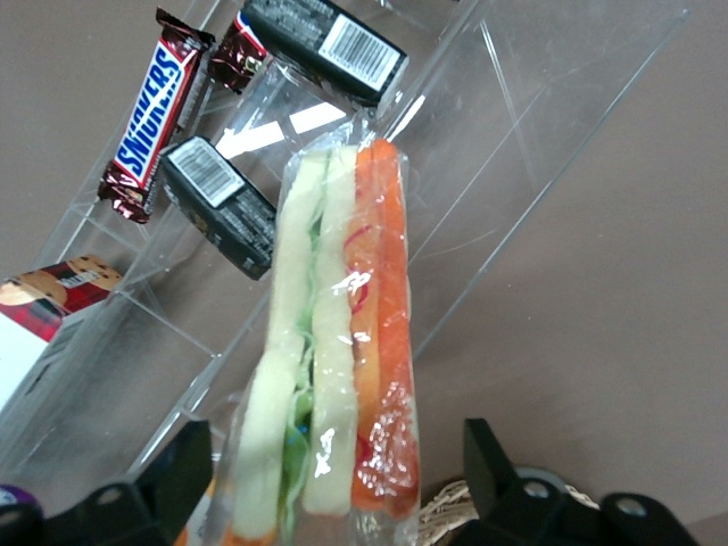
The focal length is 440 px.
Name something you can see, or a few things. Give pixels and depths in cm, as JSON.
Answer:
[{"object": "sandwich", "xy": [336, 341], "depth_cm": 13.9}]

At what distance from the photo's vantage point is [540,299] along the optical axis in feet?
1.186

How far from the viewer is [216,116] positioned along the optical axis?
0.328m

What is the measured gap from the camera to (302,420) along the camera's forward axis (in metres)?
0.128

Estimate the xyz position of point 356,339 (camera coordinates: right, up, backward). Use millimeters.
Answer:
(-4, -21, -140)

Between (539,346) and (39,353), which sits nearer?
(39,353)

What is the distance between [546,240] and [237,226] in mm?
250

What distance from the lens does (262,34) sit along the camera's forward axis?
0.201 meters

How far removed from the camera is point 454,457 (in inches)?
15.33

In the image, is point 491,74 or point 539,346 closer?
point 491,74

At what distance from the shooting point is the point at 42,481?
15.40 inches

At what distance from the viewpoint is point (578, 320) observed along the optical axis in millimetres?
364

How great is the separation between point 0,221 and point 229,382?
22.7cm

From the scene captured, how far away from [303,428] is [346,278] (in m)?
0.051

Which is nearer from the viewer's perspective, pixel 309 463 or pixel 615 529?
pixel 615 529

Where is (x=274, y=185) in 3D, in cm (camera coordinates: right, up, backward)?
(-7.3, 6.8, -34.1)

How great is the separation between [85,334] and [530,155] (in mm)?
354

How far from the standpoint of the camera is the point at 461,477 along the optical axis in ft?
1.290
